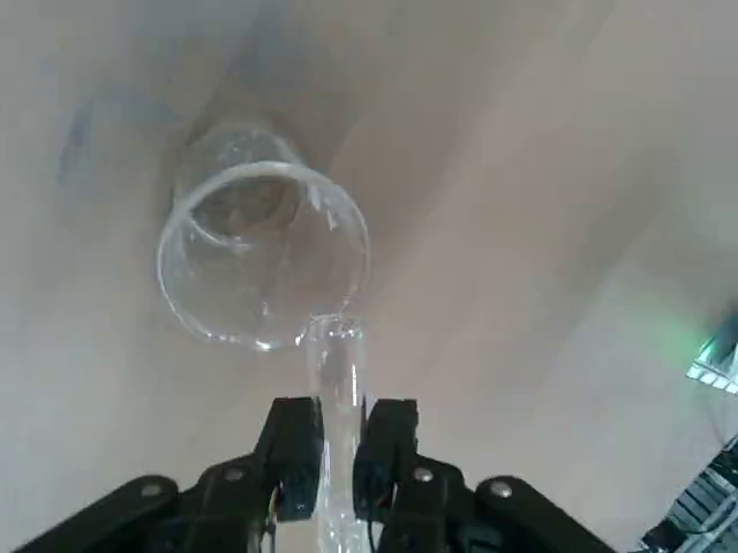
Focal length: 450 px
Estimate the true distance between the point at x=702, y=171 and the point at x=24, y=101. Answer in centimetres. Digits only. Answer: 46.4
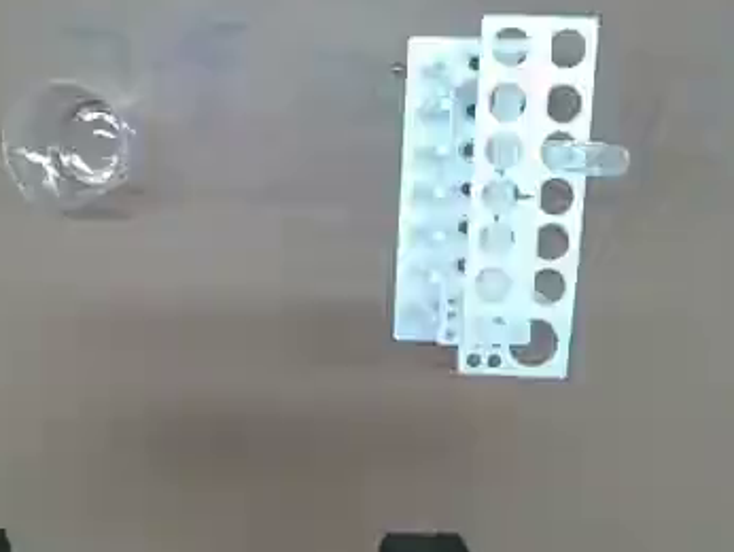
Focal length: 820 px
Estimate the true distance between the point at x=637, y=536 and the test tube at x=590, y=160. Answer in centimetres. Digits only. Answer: 35.8
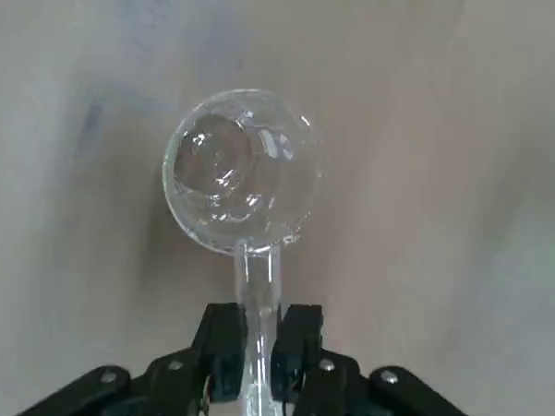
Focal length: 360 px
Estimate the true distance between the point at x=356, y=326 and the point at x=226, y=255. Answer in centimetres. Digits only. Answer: 14.8
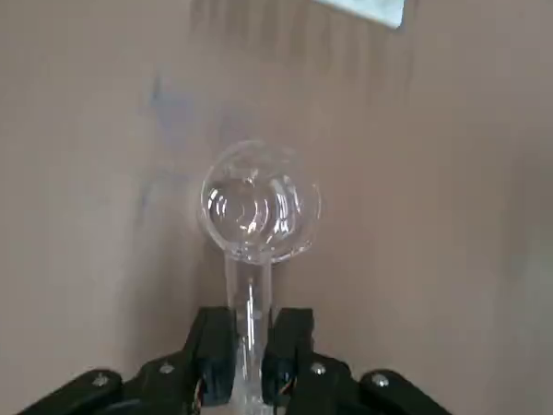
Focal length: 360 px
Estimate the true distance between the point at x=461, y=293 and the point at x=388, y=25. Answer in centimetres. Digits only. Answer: 29.3
